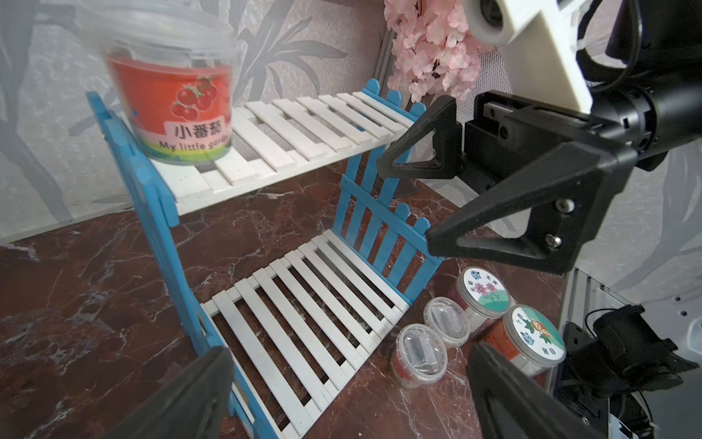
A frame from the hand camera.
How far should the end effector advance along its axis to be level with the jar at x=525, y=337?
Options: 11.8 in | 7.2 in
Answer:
7.2 in
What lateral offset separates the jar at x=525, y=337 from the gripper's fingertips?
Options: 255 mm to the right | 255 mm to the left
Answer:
255 mm to the right
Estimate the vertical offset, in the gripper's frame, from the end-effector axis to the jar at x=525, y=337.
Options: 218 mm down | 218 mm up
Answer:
218 mm down
